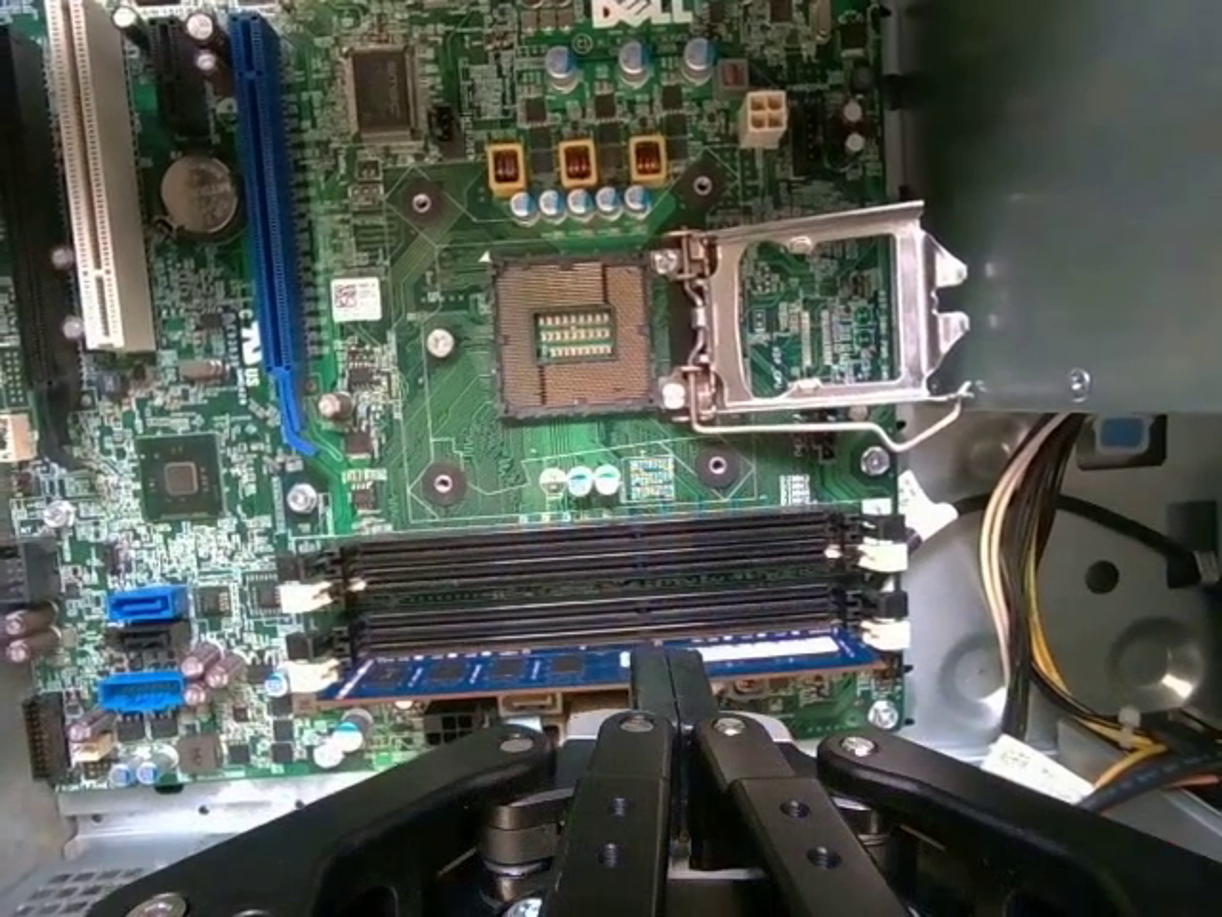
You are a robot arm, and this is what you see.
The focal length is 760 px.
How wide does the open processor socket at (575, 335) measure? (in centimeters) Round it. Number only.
4
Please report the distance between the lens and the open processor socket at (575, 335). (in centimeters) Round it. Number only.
20
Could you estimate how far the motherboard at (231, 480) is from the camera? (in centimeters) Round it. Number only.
21
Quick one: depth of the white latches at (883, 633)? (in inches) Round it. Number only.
8
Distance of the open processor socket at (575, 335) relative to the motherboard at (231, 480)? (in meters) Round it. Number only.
0.10
